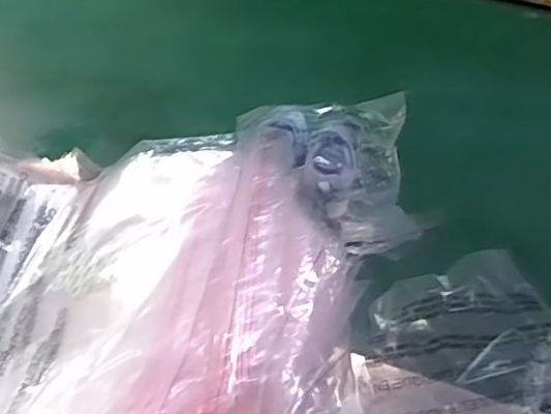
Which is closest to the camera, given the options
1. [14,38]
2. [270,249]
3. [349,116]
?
[270,249]

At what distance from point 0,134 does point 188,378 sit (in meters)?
0.609

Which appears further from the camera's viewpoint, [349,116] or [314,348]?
[349,116]

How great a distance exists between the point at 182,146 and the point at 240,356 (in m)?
0.253

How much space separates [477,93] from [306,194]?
49.9 cm

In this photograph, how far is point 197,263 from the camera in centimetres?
45.6

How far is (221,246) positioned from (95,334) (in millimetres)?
113

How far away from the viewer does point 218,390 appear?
0.354 metres

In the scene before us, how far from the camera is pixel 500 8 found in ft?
3.513

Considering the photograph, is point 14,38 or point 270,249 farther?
point 14,38

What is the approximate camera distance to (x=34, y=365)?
1.460ft

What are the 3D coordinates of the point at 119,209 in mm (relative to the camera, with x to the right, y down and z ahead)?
(-135, 3, 526)

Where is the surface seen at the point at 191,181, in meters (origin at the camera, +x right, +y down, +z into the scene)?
(-0.073, -0.021, 0.527)

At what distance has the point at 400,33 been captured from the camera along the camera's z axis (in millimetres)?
1088

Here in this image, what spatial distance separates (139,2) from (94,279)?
78.7 centimetres

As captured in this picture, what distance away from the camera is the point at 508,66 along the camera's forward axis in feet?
3.474

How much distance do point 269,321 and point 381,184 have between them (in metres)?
0.365

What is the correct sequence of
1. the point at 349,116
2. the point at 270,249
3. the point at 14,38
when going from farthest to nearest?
the point at 14,38 > the point at 349,116 > the point at 270,249

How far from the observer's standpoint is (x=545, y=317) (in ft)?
1.782

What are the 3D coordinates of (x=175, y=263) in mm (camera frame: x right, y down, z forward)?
(-78, 43, 471)

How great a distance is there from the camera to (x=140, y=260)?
1.586ft

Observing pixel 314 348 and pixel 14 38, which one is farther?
pixel 14 38

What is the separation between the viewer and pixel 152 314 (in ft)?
1.442
